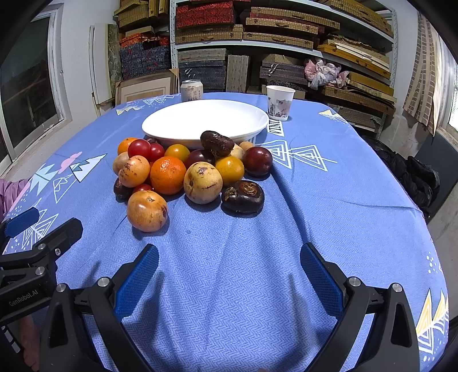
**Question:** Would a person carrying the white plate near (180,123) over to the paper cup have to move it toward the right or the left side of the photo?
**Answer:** right

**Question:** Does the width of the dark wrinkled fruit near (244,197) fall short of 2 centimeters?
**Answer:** no

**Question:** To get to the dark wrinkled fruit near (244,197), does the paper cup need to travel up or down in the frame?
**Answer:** down

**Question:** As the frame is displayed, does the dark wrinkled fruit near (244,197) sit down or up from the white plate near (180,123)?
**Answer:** down

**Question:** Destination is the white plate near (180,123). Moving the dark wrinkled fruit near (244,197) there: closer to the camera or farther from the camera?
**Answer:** farther

